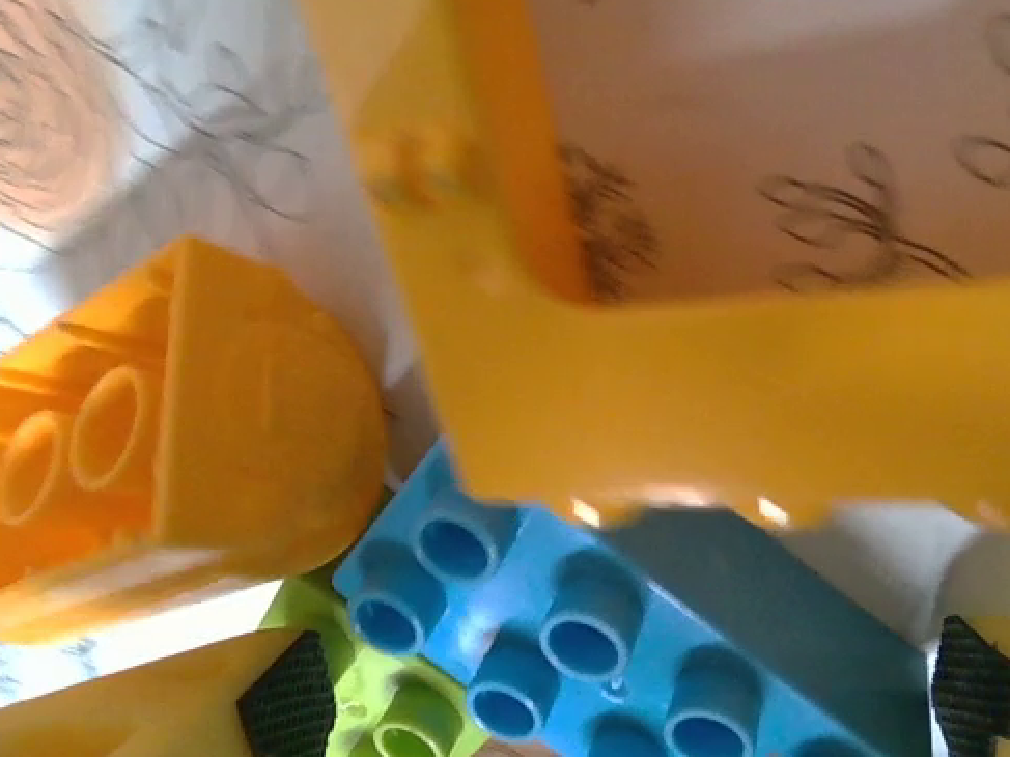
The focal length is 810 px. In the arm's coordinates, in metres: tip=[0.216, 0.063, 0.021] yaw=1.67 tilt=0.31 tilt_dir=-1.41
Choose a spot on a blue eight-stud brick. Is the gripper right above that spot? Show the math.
Blue eight-stud brick: pixel (637, 673)
Where the gripper would land: (632, 658)
Error right in the image ≈ 0.001 m
Error up in the image ≈ 0.003 m
Image right, in the arm's axes = (cos(yaw), sin(yaw)) = (cos(1.67), sin(1.67)) = (-0.099, 0.995)
Image up, in the arm's axes = (-sin(yaw), cos(yaw)) = (-0.995, -0.099)
Move = error right × image right + error up × image up = 0.001 × (-0.099, 0.995) + 0.003 × (-0.995, -0.099) = (-0.003, 0.001) m
Goal = tip + move = (0.216, 0.063) + (-0.003, 0.001) = (0.213, 0.064) m
Length of the move = √((-0.003)² + 0.001²) = 0.003 m
Lined up (within 0.02 m)? 0.003 < 0.02, so yes
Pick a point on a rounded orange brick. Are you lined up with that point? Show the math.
Rounded orange brick: pixel (162, 415)
Where the gripper would land: (632, 658)
Error right in the image ≈ -0.044 m
Error up in the image ≈ 0.034 m
Image right, in the arm's axes = (cos(yaw), sin(yaw)) = (cos(1.67), sin(1.67)) = (-0.099, 0.995)
Image up, in the arm's axes = (-sin(yaw), cos(yaw)) = (-0.995, -0.099)
Move = error right × image right + error up × image up = -0.044 × (-0.099, 0.995) + 0.034 × (-0.995, -0.099) = (-0.029, -0.047) m
Goal = tip + move = (0.216, 0.063) + (-0.029, -0.047) = (0.187, 0.016) m
Length of the move = √((-0.029)² + (-0.047)²) = 0.055 m
Lined up (within 0.02 m)? 0.055 ≥ 0.02, so no
